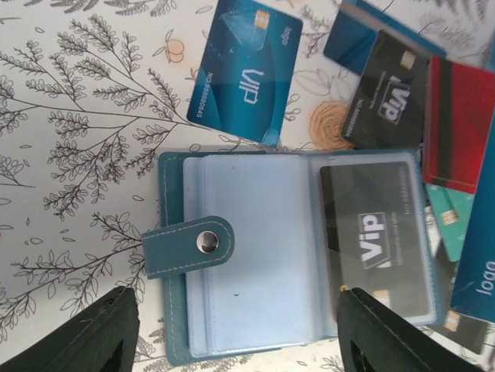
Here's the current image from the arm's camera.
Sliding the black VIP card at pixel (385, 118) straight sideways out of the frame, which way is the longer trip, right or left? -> left
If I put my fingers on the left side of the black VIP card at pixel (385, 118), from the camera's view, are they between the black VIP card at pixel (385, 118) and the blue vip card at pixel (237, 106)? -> yes
